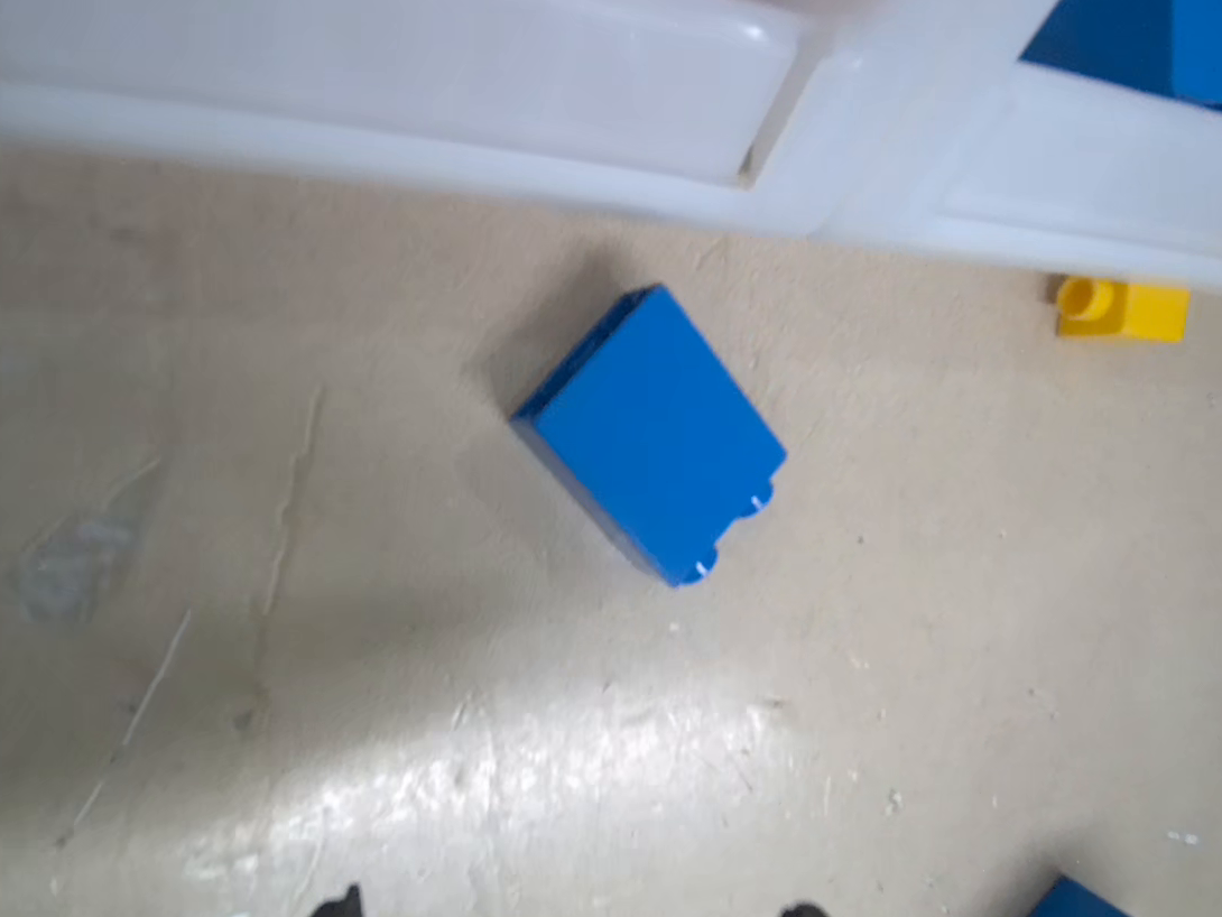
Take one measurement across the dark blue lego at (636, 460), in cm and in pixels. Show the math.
Physical size ≈ 3.3 cm
Endpoints: (586, 506), (730, 376)
Size in the image = √((730 - 586)² + (506 - 376)²) = 194 px
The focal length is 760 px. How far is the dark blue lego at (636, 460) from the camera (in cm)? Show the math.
Depth = focal length × physical size / size in the image = 760 × 3.3 / 194 = 12.9 cm
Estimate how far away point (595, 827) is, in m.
0.15
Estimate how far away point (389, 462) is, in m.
0.13
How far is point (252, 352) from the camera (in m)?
0.12
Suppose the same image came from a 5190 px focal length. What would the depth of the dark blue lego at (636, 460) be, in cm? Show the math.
Depth = focal length × physical size / size in the image = 5190 × 3.3 / 194 = 88.3 cm
